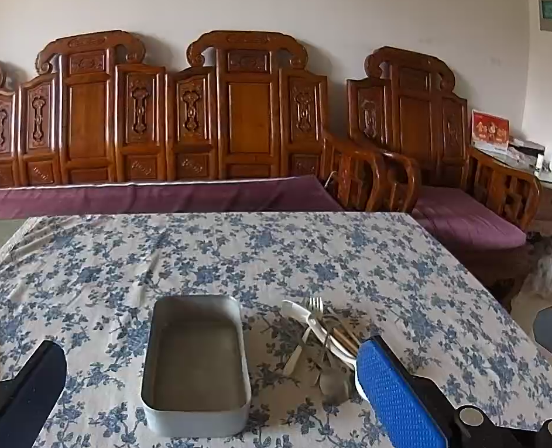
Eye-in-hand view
[INFO] the spot at (106, 351) z-depth: 0.45m
[INFO] lens-to-spot at (58, 161) distance: 1.37m
[INFO] the spot at (366, 169) depth from viewpoint: 1.21m
[INFO] the spot at (14, 354) depth: 0.40m
[INFO] larger camera distance the spot at (196, 244) or the spot at (300, 135): the spot at (300, 135)
[INFO] the spot at (14, 354) to the spot at (106, 351) dist: 0.15m
[INFO] lens-to-spot at (318, 165) distance: 1.59m
[INFO] 3D dist the spot at (300, 135) to the spot at (58, 161): 1.08m
